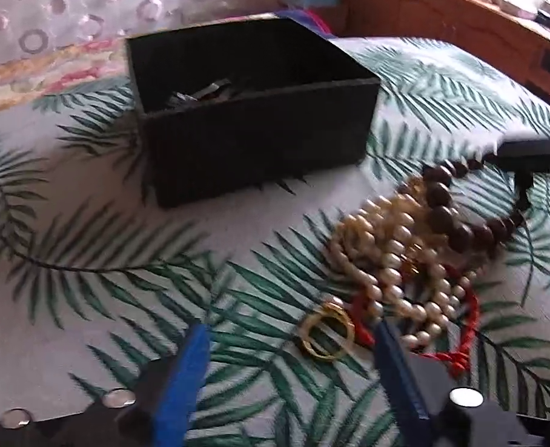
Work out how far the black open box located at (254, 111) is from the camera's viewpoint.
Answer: 17.1 centimeters
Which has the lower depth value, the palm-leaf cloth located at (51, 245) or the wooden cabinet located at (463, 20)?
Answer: The palm-leaf cloth
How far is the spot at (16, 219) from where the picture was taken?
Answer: 18.5 centimeters
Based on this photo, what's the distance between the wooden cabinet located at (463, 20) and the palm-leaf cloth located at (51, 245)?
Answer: 157.4 centimeters
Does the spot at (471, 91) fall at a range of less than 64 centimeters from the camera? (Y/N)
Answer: Y
